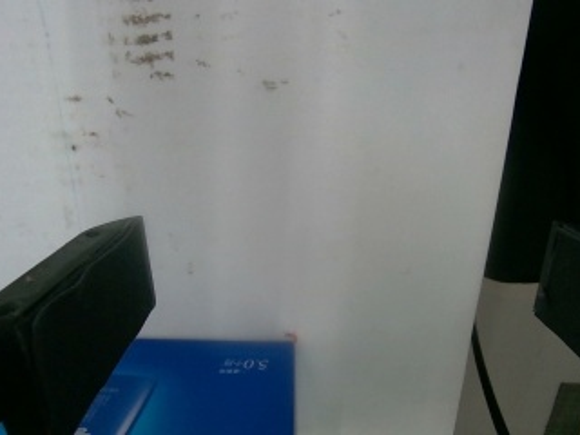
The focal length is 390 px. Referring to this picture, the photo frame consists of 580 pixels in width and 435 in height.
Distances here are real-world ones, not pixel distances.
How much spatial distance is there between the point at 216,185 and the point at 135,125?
65 millimetres

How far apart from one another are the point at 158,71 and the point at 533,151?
32.2cm

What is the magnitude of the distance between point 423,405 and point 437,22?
29.5 cm

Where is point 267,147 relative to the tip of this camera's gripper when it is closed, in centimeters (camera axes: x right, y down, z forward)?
(-2.9, -5.3, 15.0)

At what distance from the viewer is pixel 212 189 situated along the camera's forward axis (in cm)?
27.1

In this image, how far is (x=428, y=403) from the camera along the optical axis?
32.8 cm

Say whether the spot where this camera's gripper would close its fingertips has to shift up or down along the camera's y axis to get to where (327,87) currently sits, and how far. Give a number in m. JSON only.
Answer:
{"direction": "up", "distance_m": 0.089}

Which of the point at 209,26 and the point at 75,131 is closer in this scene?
the point at 209,26

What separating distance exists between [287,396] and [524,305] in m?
1.05

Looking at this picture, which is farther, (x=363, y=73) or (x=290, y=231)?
(x=290, y=231)

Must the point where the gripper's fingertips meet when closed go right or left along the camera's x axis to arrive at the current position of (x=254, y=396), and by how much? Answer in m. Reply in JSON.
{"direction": "left", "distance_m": 0.037}

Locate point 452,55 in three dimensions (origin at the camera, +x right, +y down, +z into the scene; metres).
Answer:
(0.102, -0.102, 0.243)

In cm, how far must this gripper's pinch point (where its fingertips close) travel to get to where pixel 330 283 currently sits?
18.6

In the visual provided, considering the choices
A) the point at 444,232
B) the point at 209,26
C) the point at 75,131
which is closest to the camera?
the point at 209,26

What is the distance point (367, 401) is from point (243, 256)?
165 mm

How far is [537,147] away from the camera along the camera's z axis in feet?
1.13

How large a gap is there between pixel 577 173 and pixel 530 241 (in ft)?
0.26

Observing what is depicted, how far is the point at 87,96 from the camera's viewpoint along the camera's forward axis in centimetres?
25.3

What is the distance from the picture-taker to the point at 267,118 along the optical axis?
0.26 meters

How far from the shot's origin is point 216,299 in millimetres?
297

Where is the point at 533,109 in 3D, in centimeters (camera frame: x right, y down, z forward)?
(21.5, -9.5, 33.7)

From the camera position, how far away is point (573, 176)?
0.34 meters

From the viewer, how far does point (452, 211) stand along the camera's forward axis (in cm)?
27.5

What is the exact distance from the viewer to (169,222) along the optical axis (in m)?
0.28

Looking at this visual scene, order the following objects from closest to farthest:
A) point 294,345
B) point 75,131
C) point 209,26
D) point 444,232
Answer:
point 209,26, point 75,131, point 444,232, point 294,345

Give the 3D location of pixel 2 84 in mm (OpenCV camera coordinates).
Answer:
(-181, -84, 251)

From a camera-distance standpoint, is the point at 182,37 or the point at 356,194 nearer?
the point at 182,37
